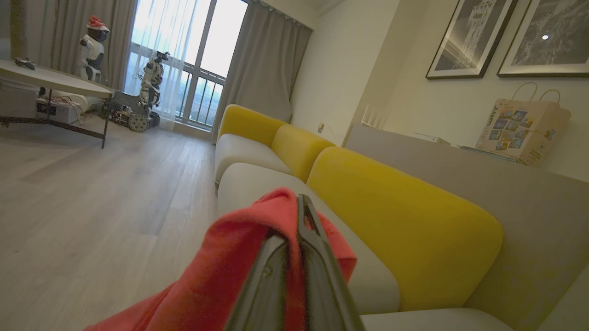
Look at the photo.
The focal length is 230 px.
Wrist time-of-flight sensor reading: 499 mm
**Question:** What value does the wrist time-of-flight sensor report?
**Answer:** The wrist time-of-flight sensor reports 499 mm.

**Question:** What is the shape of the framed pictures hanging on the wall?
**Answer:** The framed pictures are rectangular.

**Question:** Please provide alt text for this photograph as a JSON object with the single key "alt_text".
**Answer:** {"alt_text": "A gripper holds a piece of red fabric in a living room with a sofa, curtains and robots near a window."}

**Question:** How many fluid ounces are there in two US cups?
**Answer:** There are 16 US fluid ounces in two US cups.

**Question:** Estimate how far the spot seen at 50,80 lies from pixel 182,13 in the physical scene. Roughly is fine. Say it as you would aloud.
**Answer:** Two hundred seven centimetres.

**Question:** Which is farther out, the spot seen at 50,80 or pixel 207,30?
**Answer:** Pixel 207,30.

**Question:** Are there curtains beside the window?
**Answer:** Yes, there are.

